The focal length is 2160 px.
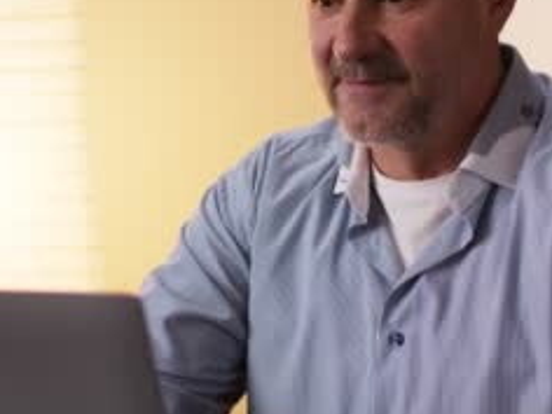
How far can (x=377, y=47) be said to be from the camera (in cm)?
194

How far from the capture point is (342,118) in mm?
1959

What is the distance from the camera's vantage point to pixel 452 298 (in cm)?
190

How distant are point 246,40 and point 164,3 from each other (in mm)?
138

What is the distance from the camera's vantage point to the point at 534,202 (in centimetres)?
190

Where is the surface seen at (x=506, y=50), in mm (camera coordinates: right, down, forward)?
(218, -148, 2052)

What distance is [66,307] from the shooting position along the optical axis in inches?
50.3

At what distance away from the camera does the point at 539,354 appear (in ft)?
6.14

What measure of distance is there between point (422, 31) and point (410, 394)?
32 cm

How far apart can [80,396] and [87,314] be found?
5cm

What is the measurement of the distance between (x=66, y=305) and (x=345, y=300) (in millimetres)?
711

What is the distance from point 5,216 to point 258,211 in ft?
2.80

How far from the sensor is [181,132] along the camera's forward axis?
3.32 meters

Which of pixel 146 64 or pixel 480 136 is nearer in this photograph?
pixel 480 136

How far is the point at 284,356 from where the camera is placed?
6.53ft

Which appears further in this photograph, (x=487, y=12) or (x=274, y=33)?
(x=274, y=33)

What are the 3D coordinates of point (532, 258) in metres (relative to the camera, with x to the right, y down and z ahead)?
(0.22, 0.04, 1.89)

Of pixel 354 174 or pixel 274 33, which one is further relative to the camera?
pixel 274 33

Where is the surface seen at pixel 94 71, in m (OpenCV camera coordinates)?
(-0.28, -0.21, 3.31)

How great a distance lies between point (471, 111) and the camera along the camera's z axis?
6.60 ft

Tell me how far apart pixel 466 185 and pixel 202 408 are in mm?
329
